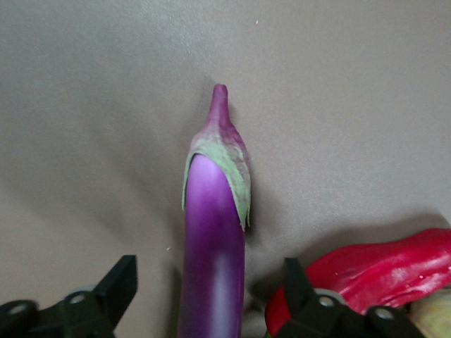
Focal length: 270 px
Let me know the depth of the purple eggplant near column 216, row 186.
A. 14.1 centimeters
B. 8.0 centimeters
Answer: A. 14.1 centimeters
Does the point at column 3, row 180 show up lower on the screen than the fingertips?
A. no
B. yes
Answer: A. no
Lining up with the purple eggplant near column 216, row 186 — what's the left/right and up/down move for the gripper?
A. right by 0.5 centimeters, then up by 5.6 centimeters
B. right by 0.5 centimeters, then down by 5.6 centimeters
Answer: A. right by 0.5 centimeters, then up by 5.6 centimeters
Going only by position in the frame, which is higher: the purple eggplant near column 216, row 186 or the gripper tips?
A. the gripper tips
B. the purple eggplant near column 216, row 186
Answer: B. the purple eggplant near column 216, row 186
